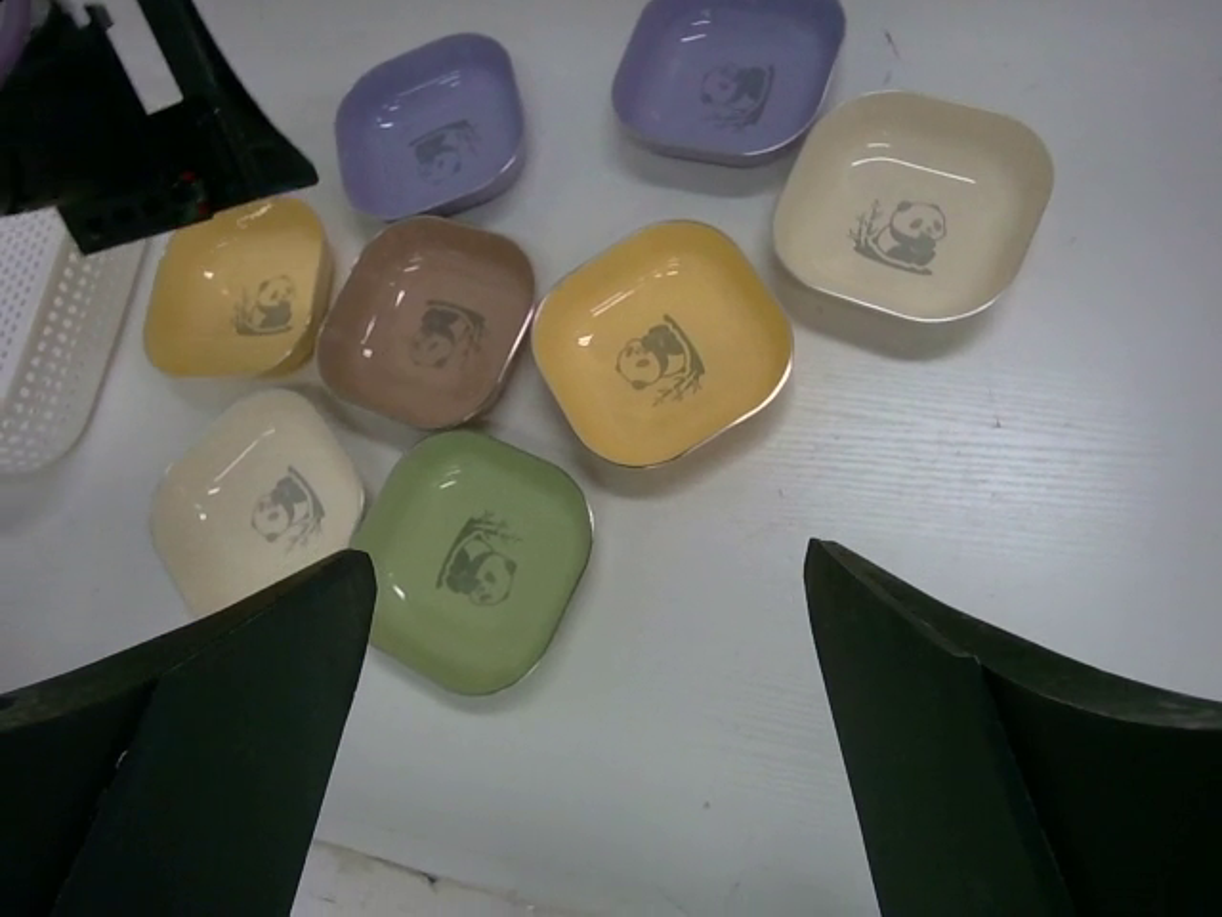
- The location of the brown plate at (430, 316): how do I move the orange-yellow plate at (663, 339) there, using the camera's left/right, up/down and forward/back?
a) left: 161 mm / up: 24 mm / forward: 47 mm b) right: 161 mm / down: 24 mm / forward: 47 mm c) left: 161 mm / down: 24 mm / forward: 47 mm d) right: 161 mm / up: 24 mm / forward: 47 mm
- a
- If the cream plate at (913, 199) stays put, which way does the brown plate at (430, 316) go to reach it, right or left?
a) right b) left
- a
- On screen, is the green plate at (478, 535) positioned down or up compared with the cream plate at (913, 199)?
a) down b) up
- a
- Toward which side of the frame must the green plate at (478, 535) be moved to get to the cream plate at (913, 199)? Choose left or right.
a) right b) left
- a
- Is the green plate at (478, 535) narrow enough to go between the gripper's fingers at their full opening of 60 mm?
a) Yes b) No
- b
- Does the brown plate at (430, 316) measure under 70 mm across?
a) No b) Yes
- a
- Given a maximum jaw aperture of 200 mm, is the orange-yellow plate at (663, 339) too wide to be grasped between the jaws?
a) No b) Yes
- a
